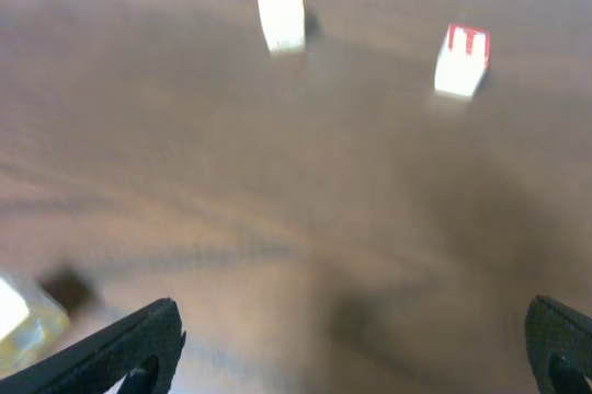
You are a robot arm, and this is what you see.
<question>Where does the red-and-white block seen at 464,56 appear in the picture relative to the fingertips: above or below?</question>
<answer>Above.</answer>
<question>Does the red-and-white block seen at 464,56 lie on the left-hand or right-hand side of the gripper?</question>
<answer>Right.</answer>
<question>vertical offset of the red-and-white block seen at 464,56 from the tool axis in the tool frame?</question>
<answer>Up 2.3 in.</answer>
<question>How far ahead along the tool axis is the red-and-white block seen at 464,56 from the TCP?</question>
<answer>7.5 in.</answer>
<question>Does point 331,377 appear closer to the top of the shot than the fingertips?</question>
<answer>No.</answer>
